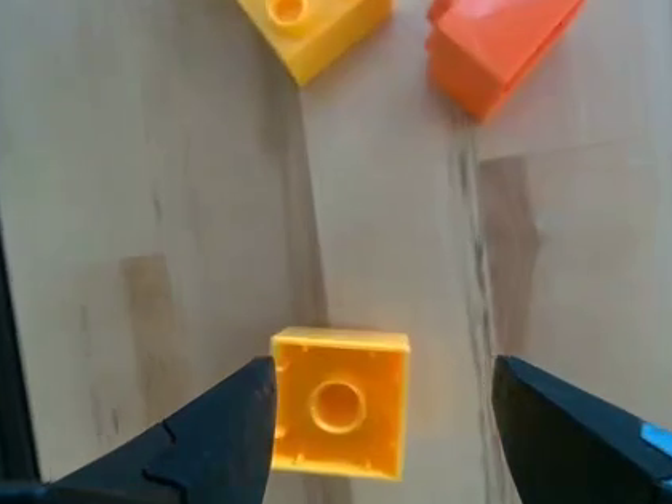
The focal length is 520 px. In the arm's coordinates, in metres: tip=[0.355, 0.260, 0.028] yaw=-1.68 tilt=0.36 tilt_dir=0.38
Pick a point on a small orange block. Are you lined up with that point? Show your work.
Small orange block: pixel (343, 367)
Going straight down, the gripper lands at: (396, 366)
Gap right in the image ≈ -0.012 m
Gap up in the image ≈ 0.000 m
Image right, in the arm's axes = (cos(yaw), sin(yaw)) = (cos(-1.68), sin(-1.68)) = (-0.109, -0.994)
Image up, in the arm's axes = (-sin(yaw), cos(yaw)) = (0.994, -0.109)
Move = gap right * image right + gap up * image up = -0.012 * (-0.109, -0.994) + 0.000 * (0.994, -0.109) = (0.001, 0.012) m
Target = tip + move = (0.355, 0.260) + (0.001, 0.012) = (0.356, 0.272) m
Length of the move = sqrt(0.001^2 + 0.012^2) = 0.012 m
Lined up (within 0.02 m)? 0.012 < 0.02, so yes
